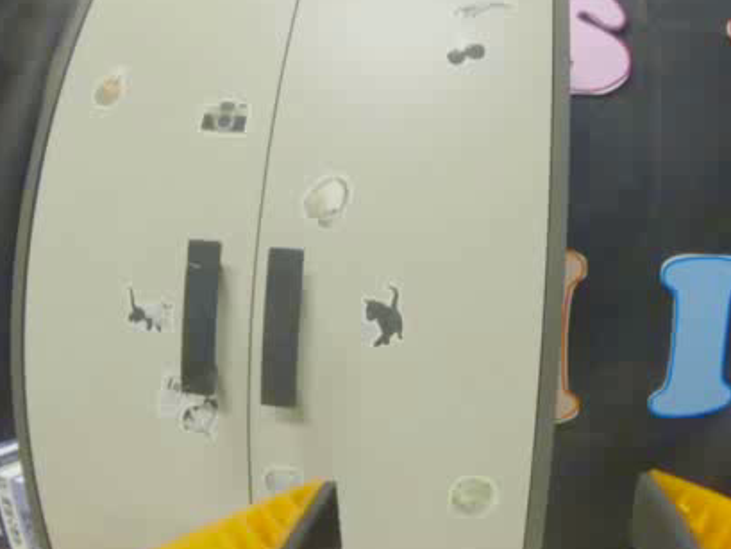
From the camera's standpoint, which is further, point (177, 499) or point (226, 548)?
point (177, 499)

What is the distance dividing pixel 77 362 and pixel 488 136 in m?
0.460

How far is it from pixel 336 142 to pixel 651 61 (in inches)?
30.06

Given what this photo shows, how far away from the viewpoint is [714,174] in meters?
0.888

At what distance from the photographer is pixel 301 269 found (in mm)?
471

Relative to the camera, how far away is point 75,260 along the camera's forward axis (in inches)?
20.29

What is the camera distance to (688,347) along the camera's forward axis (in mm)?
901

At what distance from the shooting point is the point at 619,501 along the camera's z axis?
0.939m

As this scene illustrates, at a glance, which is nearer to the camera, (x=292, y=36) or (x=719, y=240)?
(x=292, y=36)

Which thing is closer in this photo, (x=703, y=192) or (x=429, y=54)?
(x=429, y=54)

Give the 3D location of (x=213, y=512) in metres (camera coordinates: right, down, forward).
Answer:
(-0.154, 0.255, 0.494)

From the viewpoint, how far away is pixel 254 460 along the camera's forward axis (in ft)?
1.621

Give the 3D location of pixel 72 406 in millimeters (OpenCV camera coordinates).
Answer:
(-299, 149, 509)

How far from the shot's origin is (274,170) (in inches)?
19.85

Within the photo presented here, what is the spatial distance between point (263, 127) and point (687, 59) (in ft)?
2.823

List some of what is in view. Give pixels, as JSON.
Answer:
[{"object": "small box", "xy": [0, 505]}]

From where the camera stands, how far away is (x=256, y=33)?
518mm

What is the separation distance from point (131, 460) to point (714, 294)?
0.951 meters
